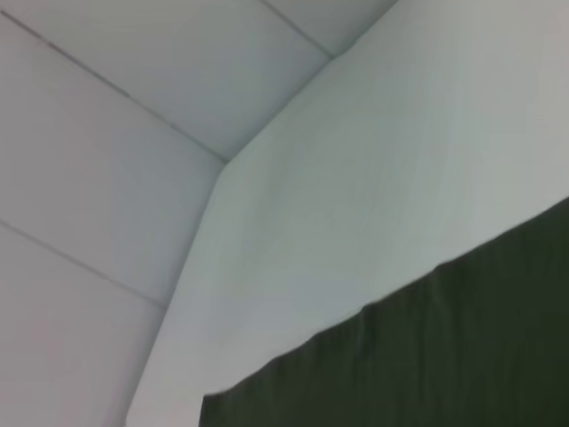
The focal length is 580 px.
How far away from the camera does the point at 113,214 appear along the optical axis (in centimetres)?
111.0

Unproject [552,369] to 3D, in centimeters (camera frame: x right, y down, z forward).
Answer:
(14.9, 8.7, 32.5)

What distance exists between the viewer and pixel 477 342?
385 mm

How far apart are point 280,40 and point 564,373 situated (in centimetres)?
84.1

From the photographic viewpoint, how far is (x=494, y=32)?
598 millimetres

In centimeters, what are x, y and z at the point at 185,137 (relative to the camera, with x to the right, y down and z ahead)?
(-21.7, -16.8, 128.4)

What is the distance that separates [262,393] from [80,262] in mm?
563

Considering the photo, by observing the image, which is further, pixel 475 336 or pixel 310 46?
pixel 310 46

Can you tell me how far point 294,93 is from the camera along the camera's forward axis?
1.12 m

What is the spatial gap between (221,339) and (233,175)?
1.614ft

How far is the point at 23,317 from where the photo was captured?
0.94m

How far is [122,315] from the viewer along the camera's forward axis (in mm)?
1037

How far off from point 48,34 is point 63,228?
0.41 m

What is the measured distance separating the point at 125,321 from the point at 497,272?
77.7 centimetres

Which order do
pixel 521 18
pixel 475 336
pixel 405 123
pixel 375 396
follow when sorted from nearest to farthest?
pixel 475 336 → pixel 375 396 → pixel 521 18 → pixel 405 123

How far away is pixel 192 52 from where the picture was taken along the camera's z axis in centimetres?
111.5

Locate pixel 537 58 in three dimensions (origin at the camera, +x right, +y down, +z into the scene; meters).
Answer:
(0.219, -0.135, 0.506)

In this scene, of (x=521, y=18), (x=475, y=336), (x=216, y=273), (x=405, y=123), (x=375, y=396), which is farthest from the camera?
(x=216, y=273)

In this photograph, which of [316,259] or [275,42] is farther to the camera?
[275,42]

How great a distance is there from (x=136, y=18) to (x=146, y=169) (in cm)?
29.1

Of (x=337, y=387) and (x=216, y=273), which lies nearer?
(x=337, y=387)

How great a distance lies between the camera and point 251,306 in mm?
747

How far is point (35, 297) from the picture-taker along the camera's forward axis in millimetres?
966
